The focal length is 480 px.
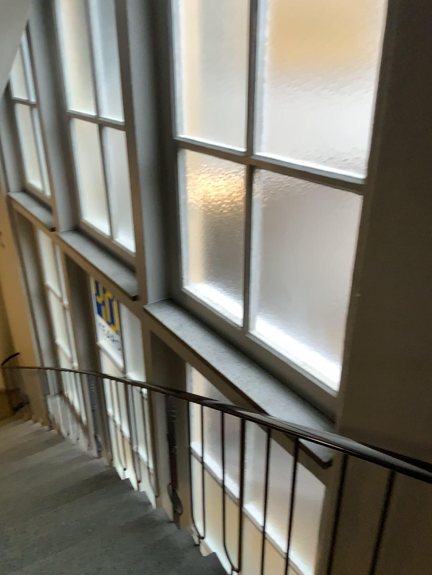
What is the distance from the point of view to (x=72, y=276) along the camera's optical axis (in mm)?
4582

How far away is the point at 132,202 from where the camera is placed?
110 inches

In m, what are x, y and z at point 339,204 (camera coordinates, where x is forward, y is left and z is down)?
(1.70, -0.45, -0.27)

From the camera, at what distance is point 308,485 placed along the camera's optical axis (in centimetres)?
218

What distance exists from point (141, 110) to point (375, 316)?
175 cm

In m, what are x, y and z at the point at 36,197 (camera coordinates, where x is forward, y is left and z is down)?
(4.61, 1.73, -0.81)

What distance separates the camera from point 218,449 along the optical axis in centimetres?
313

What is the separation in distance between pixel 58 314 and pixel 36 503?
185 centimetres

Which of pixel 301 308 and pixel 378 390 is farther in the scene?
pixel 301 308

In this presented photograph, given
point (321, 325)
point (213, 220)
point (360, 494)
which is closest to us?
point (360, 494)

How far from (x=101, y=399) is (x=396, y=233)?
134 inches

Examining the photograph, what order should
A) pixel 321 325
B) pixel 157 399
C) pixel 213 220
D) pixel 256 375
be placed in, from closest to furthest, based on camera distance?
pixel 321 325 → pixel 256 375 → pixel 213 220 → pixel 157 399

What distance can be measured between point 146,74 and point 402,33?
1623mm

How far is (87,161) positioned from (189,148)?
1868 millimetres

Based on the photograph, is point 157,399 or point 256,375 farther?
point 157,399

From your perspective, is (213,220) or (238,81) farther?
(213,220)

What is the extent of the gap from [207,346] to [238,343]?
0.19m

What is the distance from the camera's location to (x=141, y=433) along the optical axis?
3.37 metres

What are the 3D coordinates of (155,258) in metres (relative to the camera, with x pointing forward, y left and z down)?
(2.88, 0.36, -0.14)

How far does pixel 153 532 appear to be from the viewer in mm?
2643

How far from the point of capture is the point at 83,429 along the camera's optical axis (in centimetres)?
461

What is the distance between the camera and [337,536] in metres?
1.77

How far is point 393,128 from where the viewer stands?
1188 mm
